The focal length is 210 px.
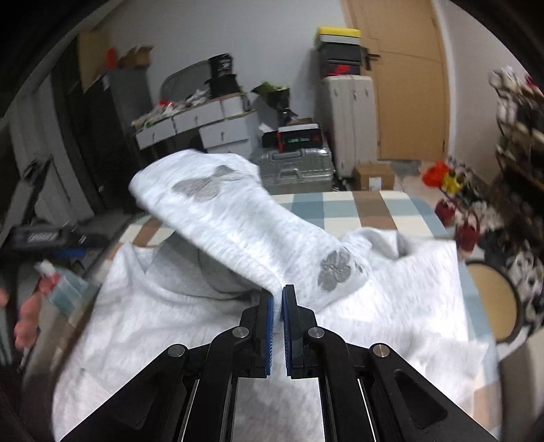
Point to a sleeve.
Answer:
(235, 217)

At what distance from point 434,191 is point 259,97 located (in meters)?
1.429

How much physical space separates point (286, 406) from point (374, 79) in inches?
75.84

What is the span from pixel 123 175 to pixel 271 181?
4.751 ft

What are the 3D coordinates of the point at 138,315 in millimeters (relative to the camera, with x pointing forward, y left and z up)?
(225, 193, -109)

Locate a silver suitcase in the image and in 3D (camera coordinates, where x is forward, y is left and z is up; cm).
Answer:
[295, 167], at (108.1, -9.2, 36.9)

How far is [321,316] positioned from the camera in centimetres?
18.7

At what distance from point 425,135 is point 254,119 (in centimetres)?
147.5

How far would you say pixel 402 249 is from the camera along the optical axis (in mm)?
220

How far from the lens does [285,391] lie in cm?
13.4

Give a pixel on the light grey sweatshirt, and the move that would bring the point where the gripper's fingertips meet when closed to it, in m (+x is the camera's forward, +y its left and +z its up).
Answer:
[211, 320], offset (0.081, 0.076, -0.057)

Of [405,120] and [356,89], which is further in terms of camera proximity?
[405,120]

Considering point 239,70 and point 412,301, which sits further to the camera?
point 239,70

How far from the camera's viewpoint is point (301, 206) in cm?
41.8

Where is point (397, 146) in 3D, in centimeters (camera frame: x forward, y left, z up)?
(150.7, -104.8, 78.6)

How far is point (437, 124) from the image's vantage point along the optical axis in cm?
126.3

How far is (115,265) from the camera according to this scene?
274 mm

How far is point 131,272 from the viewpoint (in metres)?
0.273

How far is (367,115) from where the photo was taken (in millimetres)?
1012

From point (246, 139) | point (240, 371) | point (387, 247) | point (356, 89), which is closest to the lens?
point (240, 371)
